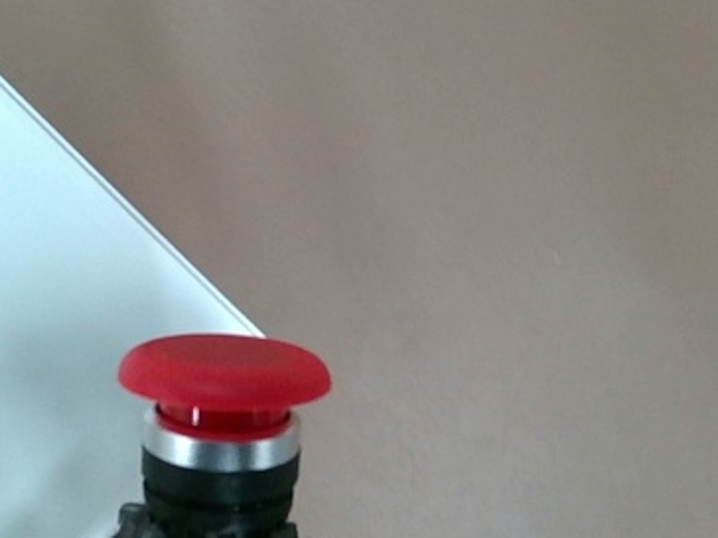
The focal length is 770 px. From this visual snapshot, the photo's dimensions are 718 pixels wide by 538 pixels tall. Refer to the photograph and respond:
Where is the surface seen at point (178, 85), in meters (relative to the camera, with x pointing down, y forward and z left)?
(-0.107, 0.444, 0.106)

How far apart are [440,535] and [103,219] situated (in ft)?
0.852

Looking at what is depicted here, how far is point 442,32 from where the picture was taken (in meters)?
0.464

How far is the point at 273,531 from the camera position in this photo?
5.36 inches

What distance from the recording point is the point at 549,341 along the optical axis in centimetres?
44.5

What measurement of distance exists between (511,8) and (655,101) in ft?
0.326

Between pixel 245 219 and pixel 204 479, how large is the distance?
31.9 cm

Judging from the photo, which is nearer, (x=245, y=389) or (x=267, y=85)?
(x=245, y=389)

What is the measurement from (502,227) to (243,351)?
1.070 ft

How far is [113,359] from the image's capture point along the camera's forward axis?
28.2cm

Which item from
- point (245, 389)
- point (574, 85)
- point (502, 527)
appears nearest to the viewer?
point (245, 389)

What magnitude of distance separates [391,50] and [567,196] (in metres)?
0.132

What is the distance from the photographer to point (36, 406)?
0.914 ft

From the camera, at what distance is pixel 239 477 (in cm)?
12.7

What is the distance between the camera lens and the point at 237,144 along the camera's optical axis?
1.451 feet

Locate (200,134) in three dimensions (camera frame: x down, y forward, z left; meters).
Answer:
(-0.078, 0.441, 0.093)

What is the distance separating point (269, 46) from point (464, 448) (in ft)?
0.845

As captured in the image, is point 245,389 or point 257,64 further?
point 257,64

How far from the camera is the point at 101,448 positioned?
0.279 meters

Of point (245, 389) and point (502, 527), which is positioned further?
point (502, 527)

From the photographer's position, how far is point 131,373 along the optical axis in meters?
0.129

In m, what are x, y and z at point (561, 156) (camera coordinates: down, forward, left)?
(-0.064, 0.461, -0.115)

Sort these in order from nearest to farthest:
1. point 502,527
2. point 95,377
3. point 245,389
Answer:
point 245,389 → point 95,377 → point 502,527
